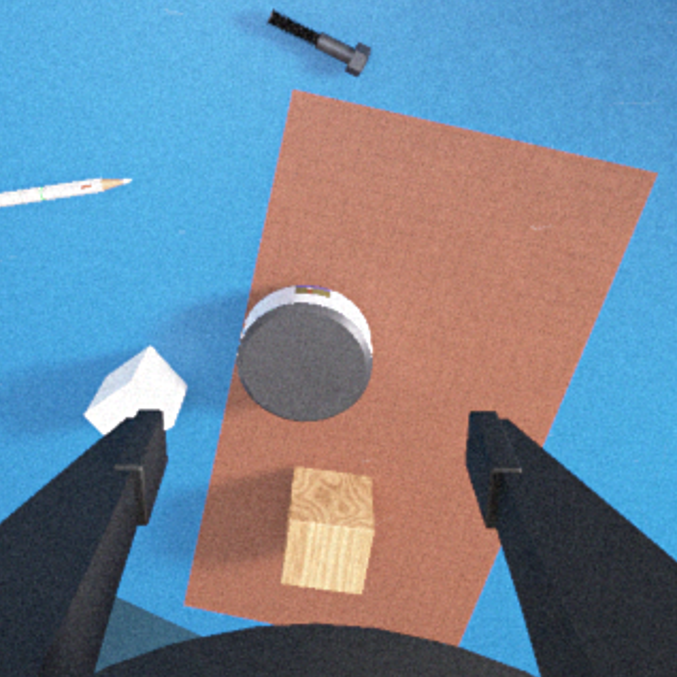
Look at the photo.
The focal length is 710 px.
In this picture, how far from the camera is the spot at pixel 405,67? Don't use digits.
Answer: thirty-nine centimetres
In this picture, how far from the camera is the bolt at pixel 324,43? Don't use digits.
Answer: thirty-seven centimetres
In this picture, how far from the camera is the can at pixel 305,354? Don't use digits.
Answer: forty-four centimetres
